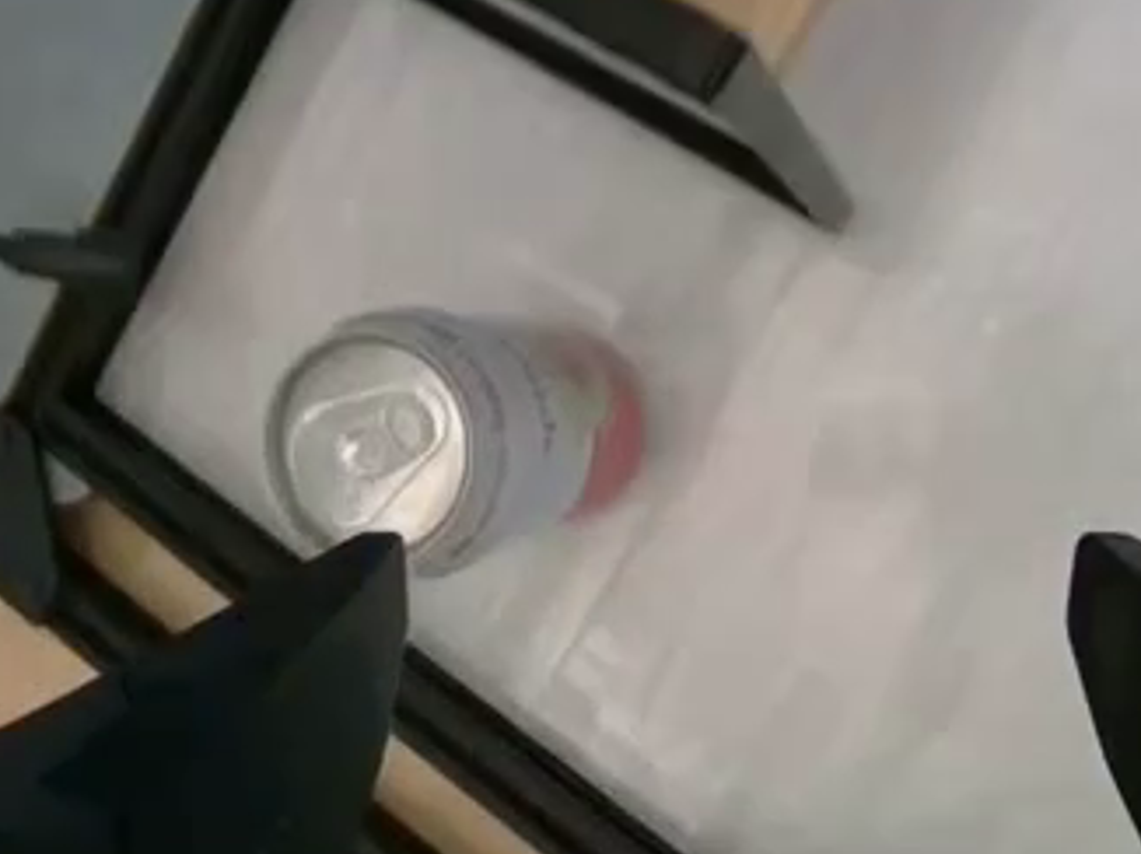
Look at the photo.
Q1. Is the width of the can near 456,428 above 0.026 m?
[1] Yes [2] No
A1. 1

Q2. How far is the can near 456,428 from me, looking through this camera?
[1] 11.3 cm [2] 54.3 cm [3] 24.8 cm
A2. 3

